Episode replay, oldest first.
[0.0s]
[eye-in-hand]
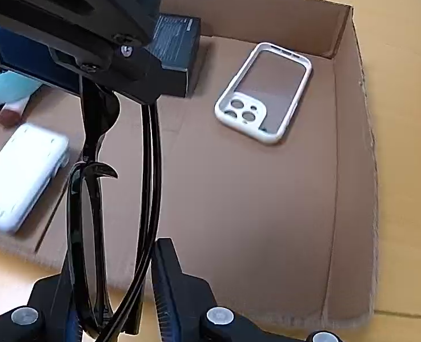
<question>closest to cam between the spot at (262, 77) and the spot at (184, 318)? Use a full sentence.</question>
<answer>Between the spot at (184, 318) and the spot at (262, 77), the nearer to the camera turns out to be the spot at (184, 318).</answer>
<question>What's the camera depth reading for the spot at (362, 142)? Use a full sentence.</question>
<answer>Seen from the camera, the spot at (362, 142) lies at a depth of 28.6 cm.</answer>
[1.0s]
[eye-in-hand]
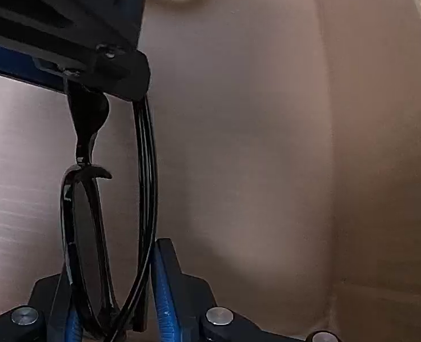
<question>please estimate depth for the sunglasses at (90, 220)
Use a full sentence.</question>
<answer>Looking through the camera, the sunglasses at (90, 220) are about 9.3 cm away.</answer>
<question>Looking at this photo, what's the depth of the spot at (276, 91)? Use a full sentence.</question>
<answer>The camera's distance to the spot at (276, 91) comes out to 15.9 cm.</answer>
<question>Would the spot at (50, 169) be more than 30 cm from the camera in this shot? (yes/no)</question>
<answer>No</answer>
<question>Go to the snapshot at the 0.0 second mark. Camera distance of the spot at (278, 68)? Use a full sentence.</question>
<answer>The distance between the lens and the spot at (278, 68) is 40.1 cm.</answer>
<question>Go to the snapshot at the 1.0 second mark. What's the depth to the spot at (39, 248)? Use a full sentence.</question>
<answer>Measured from the camera, the spot at (39, 248) is 13.8 cm away.</answer>
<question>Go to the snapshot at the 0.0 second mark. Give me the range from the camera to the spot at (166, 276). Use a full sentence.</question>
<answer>The camera's distance to the spot at (166, 276) comes out to 9.9 cm.</answer>
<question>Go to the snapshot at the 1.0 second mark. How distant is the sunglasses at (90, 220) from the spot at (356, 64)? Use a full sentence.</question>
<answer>The 3D distance between the spot at (356, 64) and the sunglasses at (90, 220) comes to 12.2 cm.</answer>
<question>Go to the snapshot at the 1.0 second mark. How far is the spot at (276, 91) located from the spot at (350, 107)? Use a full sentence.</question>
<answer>From the spot at (276, 91) to the spot at (350, 107) it is 3.6 cm.</answer>
